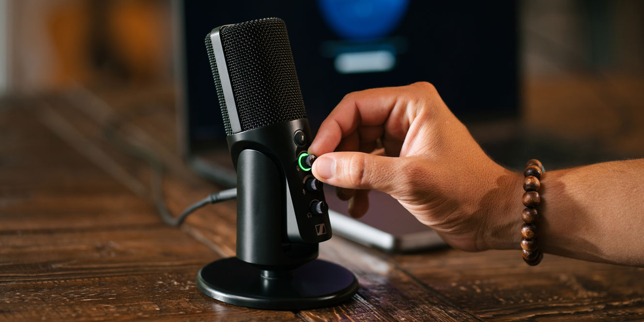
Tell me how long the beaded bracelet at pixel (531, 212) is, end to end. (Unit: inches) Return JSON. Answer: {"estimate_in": 2.8}
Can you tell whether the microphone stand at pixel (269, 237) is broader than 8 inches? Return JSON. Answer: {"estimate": false}
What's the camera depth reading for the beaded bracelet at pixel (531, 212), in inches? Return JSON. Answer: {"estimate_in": 21.0}
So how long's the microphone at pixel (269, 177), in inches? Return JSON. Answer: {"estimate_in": 7.0}
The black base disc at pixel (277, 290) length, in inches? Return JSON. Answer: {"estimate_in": 4.0}
